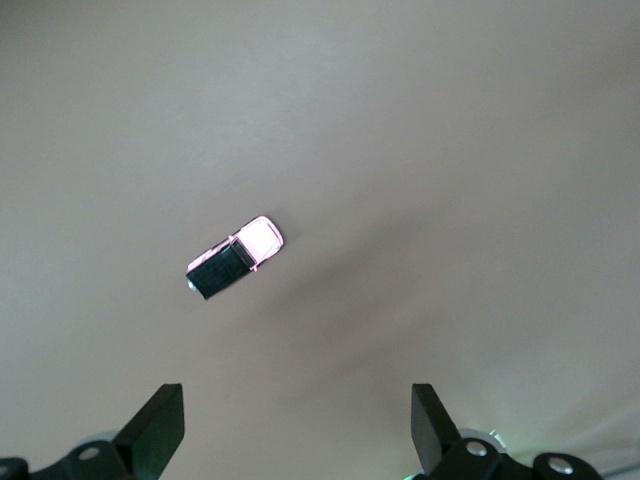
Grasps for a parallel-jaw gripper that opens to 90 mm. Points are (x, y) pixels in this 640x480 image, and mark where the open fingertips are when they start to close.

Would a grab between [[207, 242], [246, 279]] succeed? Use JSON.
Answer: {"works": true}

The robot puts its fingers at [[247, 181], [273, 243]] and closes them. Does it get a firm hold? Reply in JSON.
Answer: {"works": false, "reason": "finger_hits_object"}

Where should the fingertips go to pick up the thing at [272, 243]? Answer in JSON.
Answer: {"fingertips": [[218, 235], [250, 276]]}

